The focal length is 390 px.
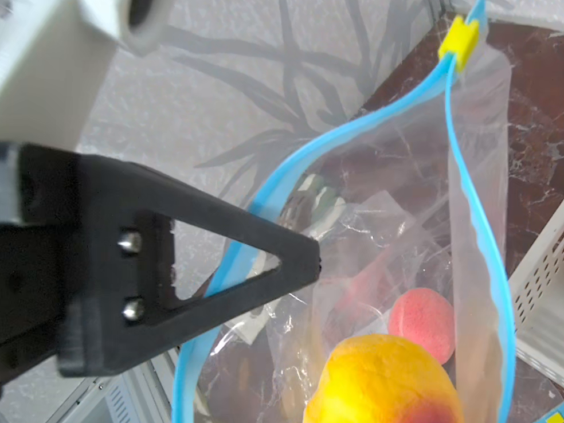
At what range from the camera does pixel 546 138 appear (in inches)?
17.58

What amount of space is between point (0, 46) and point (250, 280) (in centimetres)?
9.7

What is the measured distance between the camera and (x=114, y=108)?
577 mm

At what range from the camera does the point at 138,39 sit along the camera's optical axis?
0.158 metres

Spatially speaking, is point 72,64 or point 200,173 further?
point 200,173

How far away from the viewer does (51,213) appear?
124 mm

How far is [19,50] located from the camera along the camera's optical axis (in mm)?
136

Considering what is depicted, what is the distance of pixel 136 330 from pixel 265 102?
22.12 inches

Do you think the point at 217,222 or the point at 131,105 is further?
the point at 131,105

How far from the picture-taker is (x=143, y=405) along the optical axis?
0.594 metres

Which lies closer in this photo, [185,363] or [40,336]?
[40,336]

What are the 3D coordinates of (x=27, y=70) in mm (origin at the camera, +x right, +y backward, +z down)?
(-73, -140, -38)

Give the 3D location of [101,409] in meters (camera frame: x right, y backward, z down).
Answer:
(-0.272, -0.642, 0.291)

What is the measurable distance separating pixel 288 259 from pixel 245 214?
2.2 centimetres

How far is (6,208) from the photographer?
0.368 ft

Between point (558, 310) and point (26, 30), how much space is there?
421 millimetres

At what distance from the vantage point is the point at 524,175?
43.7 cm

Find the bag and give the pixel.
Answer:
(480,270)
